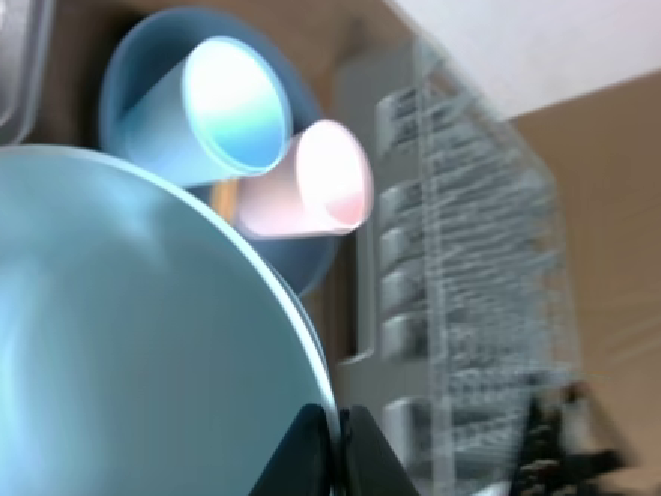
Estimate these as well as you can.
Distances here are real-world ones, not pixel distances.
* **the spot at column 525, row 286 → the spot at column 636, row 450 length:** 34.4 centimeters
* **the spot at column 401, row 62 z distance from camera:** 47.3 centimeters
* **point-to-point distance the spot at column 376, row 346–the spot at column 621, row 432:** 63.7 centimeters
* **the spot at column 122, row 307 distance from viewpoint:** 13.0 centimeters
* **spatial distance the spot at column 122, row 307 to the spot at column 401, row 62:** 41.4 centimeters
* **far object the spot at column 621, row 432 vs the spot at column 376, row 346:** the spot at column 621, row 432
